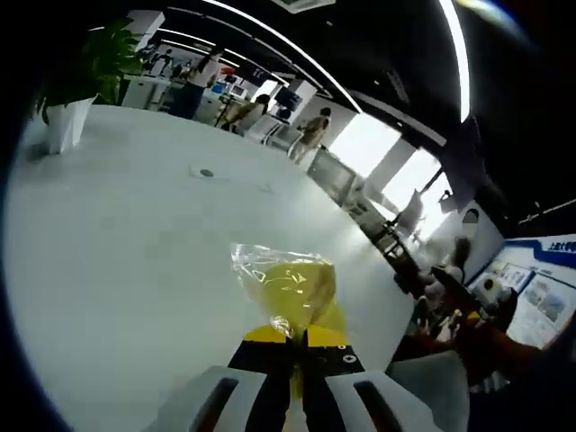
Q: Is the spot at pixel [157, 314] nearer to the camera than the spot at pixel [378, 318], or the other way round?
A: the spot at pixel [157, 314]
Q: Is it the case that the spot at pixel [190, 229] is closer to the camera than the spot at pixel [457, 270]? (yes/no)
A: yes
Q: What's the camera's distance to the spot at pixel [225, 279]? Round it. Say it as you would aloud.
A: twenty-five centimetres
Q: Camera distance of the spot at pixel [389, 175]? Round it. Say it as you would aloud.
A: three hundred ninety centimetres
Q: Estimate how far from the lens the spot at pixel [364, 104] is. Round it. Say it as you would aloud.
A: four hundred thirteen centimetres
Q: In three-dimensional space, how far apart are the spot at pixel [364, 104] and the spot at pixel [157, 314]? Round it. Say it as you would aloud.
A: five hundred seventy-two centimetres
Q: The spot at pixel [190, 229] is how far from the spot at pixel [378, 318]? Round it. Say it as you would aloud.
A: forty-five centimetres
